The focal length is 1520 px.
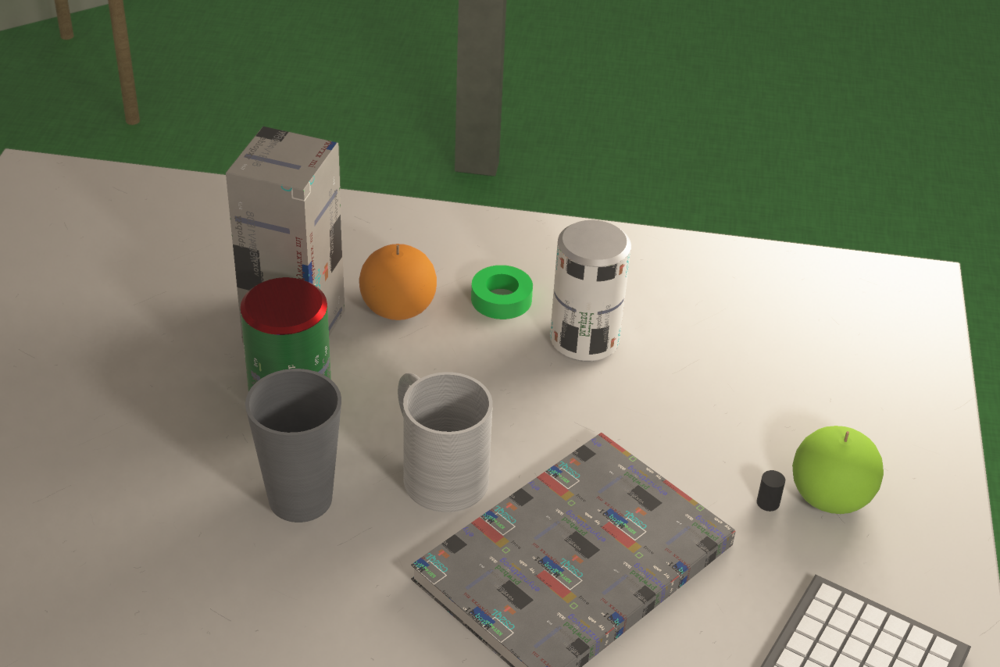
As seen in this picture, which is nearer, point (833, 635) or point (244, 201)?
point (833, 635)

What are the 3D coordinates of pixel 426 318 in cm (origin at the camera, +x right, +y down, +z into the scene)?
(-7.1, -1.5, 146.3)

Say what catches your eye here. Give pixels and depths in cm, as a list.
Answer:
- cup (297, 454): 119.8 cm
- can (589, 290): 136.3 cm

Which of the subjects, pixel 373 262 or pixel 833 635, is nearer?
pixel 833 635

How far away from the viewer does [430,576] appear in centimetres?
120.3

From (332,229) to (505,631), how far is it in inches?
16.30

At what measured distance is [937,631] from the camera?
118.7 cm

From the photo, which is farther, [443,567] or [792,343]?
[792,343]

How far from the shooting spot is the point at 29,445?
4.323ft

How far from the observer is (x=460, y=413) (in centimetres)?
129.7

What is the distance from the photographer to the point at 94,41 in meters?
3.348

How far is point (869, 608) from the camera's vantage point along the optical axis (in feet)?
3.931

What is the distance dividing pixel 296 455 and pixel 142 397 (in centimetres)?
23.6

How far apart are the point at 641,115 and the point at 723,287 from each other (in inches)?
68.91

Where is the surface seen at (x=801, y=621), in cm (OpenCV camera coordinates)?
(23.5, 22.4, 118.6)

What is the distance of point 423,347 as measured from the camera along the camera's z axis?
1432 mm

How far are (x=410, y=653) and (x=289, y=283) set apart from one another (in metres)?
0.346

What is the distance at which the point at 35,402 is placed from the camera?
135.7 cm
